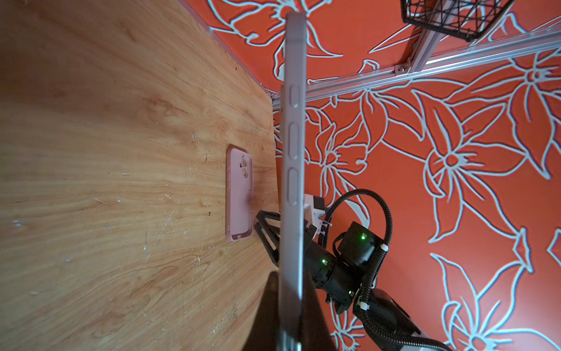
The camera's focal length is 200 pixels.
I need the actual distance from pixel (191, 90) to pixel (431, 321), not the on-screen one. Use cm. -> about 71.5cm
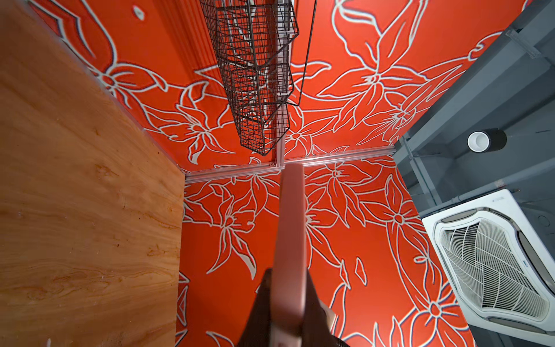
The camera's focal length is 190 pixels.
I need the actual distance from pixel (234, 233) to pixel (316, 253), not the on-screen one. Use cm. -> about 32.5cm
